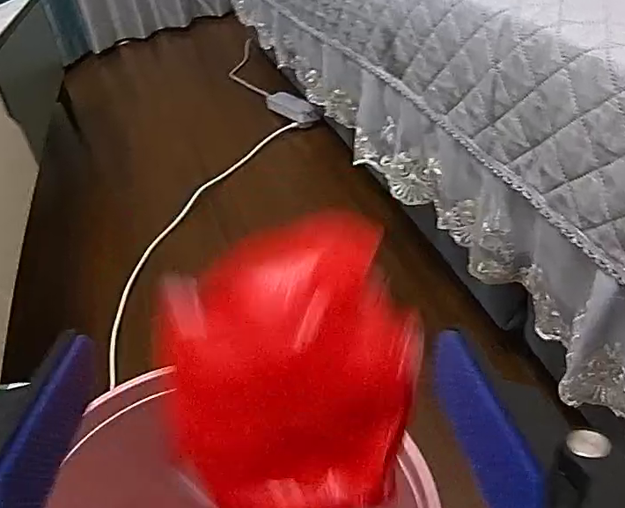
[request] Could you check which is nearer to the camera, the surface at (578, 474) or the surface at (245, 445)? Tell me briefly.
[reply] Should be the surface at (578, 474).
[request] Estimate the distance that separates the surface at (245, 445) and the surface at (1, 349). In centimeters, please. Tell me briefly.
[reply] About 52.2 centimetres.
[request] How far does the camera sit from the surface at (100, 165) (centimeters)? Tell me briefly.
[reply] Maybe 119.5 centimetres.
